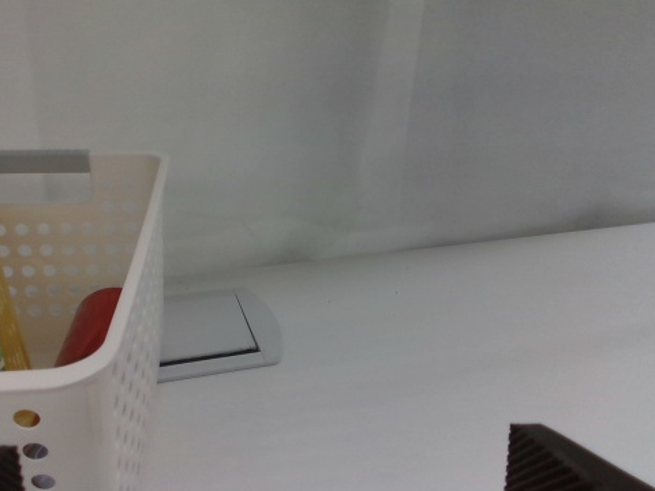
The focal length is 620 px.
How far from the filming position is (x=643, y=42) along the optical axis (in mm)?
607

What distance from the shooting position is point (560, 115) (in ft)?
2.00

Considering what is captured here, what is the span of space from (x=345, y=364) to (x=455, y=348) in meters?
0.08

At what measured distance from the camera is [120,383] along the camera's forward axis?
0.23 m

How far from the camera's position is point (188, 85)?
47.3 cm

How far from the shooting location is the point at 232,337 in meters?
0.45

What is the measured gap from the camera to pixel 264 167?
524mm

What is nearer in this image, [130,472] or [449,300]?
[130,472]

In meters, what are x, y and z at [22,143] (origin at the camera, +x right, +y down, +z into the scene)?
(-0.227, -0.076, 0.451)

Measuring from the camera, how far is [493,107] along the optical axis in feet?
1.89

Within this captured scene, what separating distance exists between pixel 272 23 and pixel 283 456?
31.5cm

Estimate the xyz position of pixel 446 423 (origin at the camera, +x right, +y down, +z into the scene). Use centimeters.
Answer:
(7.2, 10.8, 37.9)

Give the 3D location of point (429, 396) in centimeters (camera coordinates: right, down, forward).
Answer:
(6.5, 9.7, 40.1)

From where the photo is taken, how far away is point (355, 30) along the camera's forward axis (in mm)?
491

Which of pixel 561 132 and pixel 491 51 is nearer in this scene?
pixel 491 51

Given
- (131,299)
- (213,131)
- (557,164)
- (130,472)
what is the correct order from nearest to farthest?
(131,299), (130,472), (213,131), (557,164)

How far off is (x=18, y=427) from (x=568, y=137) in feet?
1.87

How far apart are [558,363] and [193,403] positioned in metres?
0.25

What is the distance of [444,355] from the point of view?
0.44 metres

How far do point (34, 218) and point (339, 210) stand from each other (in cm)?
26.7

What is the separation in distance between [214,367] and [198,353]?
0.76 inches

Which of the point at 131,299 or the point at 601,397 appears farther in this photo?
the point at 601,397

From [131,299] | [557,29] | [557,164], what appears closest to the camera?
[131,299]
